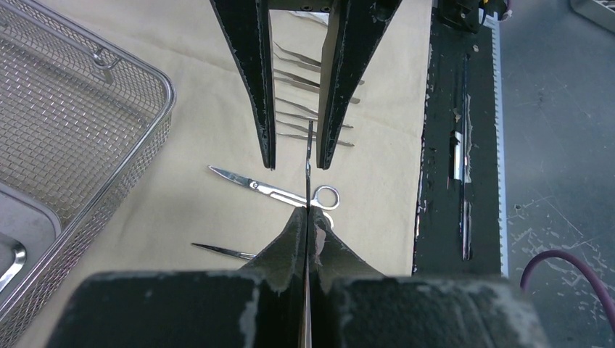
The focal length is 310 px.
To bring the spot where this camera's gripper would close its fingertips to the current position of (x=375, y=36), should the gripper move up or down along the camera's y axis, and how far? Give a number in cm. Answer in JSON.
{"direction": "up", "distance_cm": 6.7}

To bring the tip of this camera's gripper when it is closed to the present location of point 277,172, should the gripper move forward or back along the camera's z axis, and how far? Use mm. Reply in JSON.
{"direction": "forward", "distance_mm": 173}

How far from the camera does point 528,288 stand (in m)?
0.368

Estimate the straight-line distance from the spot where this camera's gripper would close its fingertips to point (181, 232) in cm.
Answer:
17.5

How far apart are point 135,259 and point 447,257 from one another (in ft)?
1.025

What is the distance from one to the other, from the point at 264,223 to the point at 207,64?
0.595ft

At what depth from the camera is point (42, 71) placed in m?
0.284

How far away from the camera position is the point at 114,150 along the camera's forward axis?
28.2 cm

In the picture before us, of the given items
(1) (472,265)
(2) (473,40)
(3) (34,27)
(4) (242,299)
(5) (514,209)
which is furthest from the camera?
(2) (473,40)

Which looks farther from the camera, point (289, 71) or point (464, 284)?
point (289, 71)

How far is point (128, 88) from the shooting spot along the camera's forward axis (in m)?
0.286

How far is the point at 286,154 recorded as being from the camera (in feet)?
1.088

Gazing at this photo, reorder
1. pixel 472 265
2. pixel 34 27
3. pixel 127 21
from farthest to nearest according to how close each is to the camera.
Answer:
pixel 472 265, pixel 127 21, pixel 34 27

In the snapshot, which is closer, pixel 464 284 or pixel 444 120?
pixel 464 284

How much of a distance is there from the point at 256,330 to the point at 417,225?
0.345 m

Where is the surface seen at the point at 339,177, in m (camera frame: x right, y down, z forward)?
(0.029, 0.003, 0.341)

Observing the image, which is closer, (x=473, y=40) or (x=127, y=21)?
(x=127, y=21)

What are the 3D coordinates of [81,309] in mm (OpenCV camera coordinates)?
(-23, 14, 31)

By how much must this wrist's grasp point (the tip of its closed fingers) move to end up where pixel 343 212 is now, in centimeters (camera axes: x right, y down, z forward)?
(3.4, 2.0, 18.1)

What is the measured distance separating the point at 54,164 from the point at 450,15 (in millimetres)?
536

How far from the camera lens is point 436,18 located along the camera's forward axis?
47.6cm

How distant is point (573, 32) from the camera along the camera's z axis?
57.8 cm

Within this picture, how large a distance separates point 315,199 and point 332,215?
2.5cm

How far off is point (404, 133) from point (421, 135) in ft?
0.089

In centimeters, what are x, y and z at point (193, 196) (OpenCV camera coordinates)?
(-11.0, 2.0, 29.0)

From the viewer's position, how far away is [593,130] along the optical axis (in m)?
0.500

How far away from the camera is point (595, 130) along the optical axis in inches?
19.75
